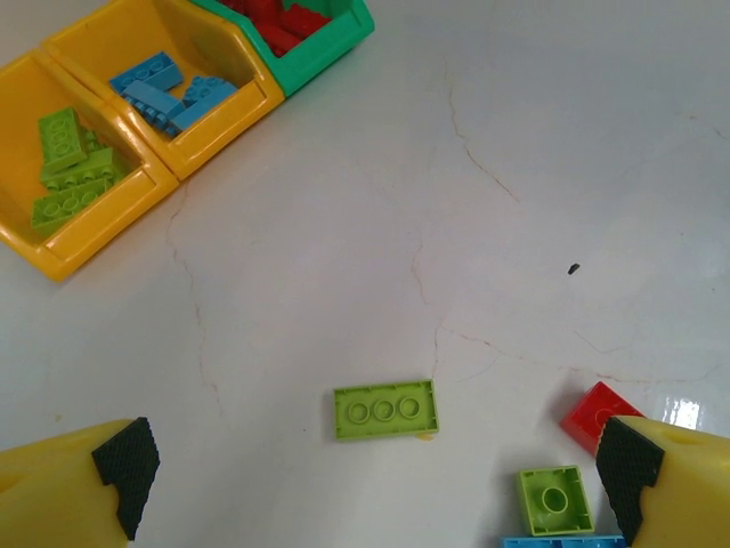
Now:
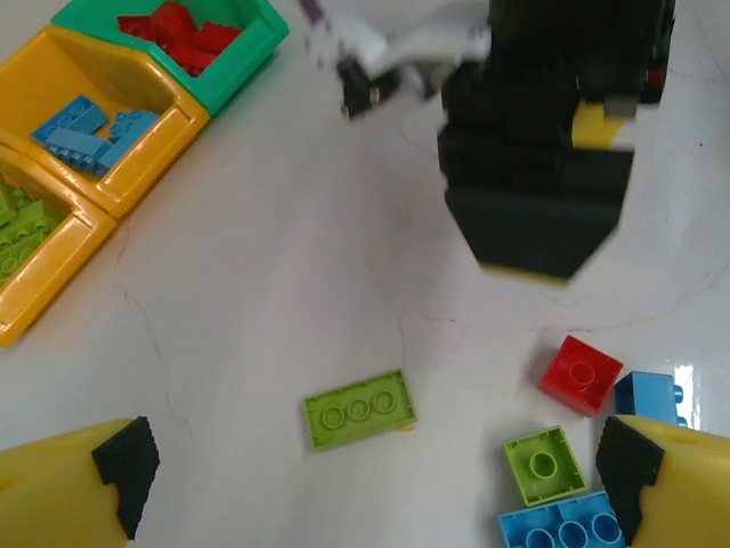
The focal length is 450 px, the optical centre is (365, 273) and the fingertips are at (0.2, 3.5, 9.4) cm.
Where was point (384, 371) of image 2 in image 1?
[415, 379]
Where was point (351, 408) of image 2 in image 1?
[377, 407]
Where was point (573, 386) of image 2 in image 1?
[595, 430]
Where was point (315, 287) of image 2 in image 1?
[359, 283]
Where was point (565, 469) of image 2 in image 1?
[574, 509]
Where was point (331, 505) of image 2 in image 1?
[342, 495]
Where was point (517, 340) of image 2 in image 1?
[546, 375]
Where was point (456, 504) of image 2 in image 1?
[462, 518]
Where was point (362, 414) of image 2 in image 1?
[386, 416]
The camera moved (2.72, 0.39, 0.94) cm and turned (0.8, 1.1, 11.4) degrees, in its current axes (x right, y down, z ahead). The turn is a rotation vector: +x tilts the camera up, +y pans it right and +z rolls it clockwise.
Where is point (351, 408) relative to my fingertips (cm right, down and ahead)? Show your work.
Same point in image 1: (377, 407)
Lens distortion: small
Without the rotation = (377, 407) rotated by (-0.8, -1.1, -11.4) degrees = (395, 410)
Disparity in x = 395 - 351 = 44 px
Pixels from centre = 395 - 365 = 30 px
Depth = (focal length · move right - pixels from centre · move ahead) / disparity = (450 · 2.72 - 30 · 0.94) / 44 = (1224 - 28.2) / 44 = 1195.8 / 44 = 27.2 cm
Right of the camera = (x - centre x) · depth / focal length = (351 - 365) · 27.2 / 450 = -0.8 cm
Down from the camera = (y - centre y) · depth / focal length = (408 - 273) · 27.2 / 450 = 8.2 cm
From the fingertips = (right, down, depth) - fingertips = (-0.8, 8.2, 27.2) - (0.2, 3.5, 9.4) = (-1.0, 4.7, 17.8) cm
Is that point where the fingertips would close? no
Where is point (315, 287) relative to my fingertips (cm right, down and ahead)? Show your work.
Same point in image 1: (359, 283)
Lens distortion: small
Without the rotation = (359, 283) rotated by (-0.8, -1.1, -11.4) degrees = (353, 291)
Disparity in x = 353 - 315 = 38 px
Pixels from centre = 353 - 365 = -12 px
Depth = (focal length · move right - pixels from centre · move ahead) / disparity = (450 · 2.72 - (-12) · 0.94) / 38 = (1224 - (-11.28)) / 38 = 1235.28 / 38 = 32.5 cm
Right of the camera = (x - centre x) · depth / focal length = (315 - 365) · 32.5 / 450 = -3.6 cm
Down from the camera = (y - centre y) · depth / focal length = (287 - 273) · 32.5 / 450 = 1.0 cm
From the fingertips = (right, down, depth) - fingertips = (-3.6, 1.0, 32.5) - (0.2, 3.5, 9.4) = (-3.8, -2.5, 23.1) cm
Is that point where the fingertips would close? no
